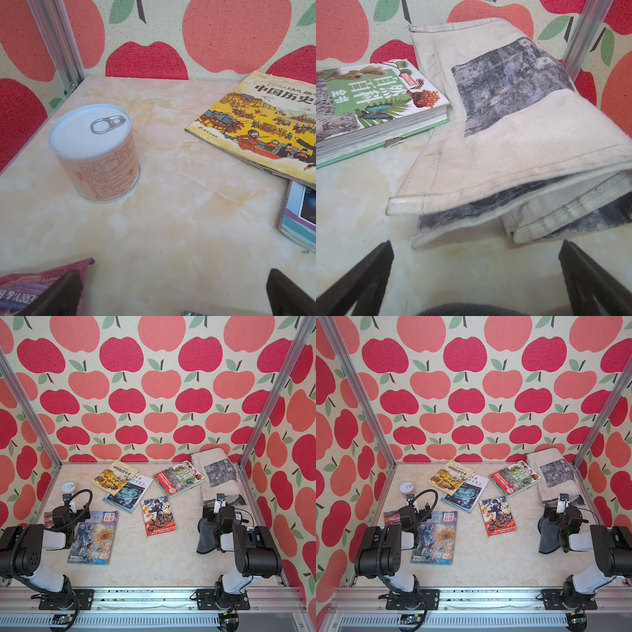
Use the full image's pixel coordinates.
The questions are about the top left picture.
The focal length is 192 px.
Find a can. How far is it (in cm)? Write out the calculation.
Location: (96, 152)
Opposite edges: (65, 171), (131, 133)
Span in the image = √((131 - 65)² + (171 - 133)²) = 76 px
Actual span ≈ 6.4 cm
Distance = focal length × actual span / span in the image = 192 × 6.4 / 76 = 16.2 cm
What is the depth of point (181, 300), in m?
0.142
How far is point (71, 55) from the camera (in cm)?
39.3
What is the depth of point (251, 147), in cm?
23.3
